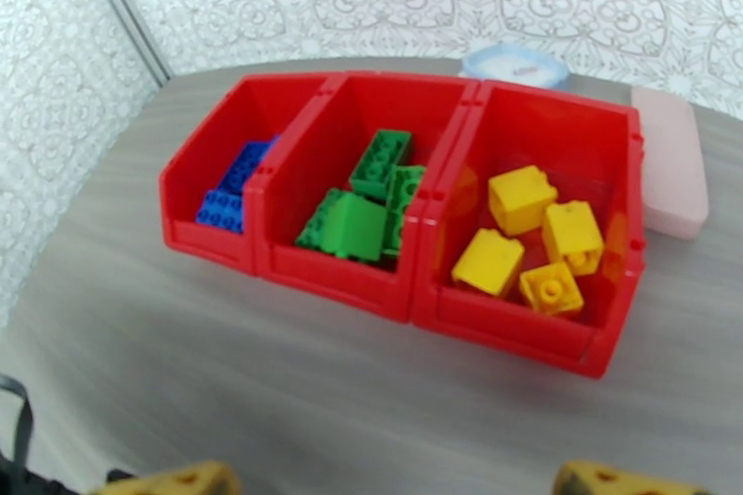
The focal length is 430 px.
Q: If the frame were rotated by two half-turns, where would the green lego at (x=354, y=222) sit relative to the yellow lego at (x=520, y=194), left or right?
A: left
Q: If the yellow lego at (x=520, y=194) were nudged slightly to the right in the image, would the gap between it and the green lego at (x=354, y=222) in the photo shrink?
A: no
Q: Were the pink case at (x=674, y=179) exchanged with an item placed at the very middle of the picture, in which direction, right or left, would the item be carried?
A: right
